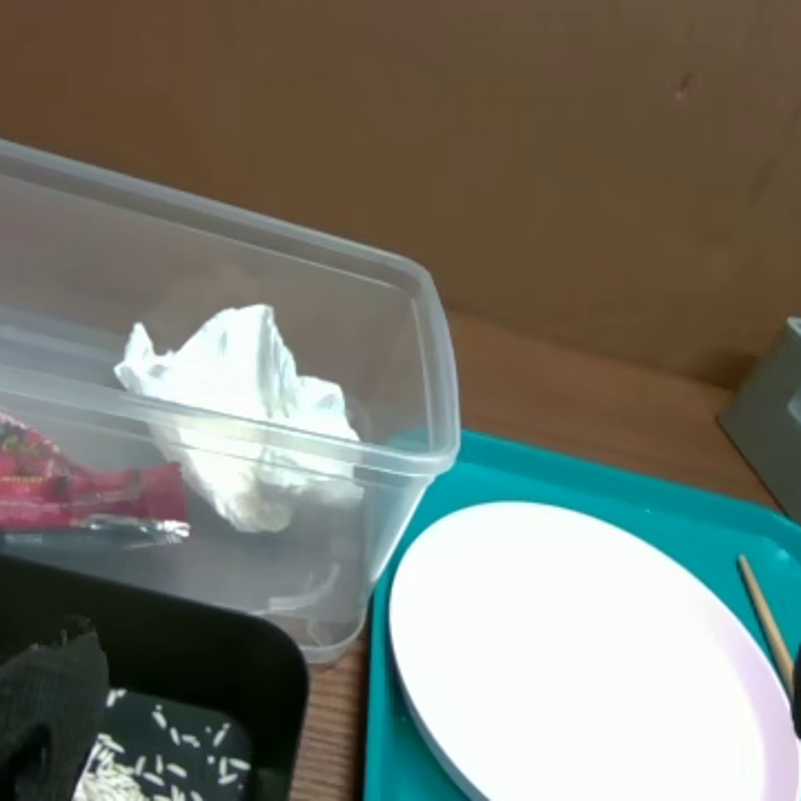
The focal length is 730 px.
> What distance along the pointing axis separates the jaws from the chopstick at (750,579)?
0.268 m ahead.
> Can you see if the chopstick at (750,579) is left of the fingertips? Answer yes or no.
No.
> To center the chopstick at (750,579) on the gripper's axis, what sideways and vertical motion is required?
It's 0.176 m right and 0.210 m down.
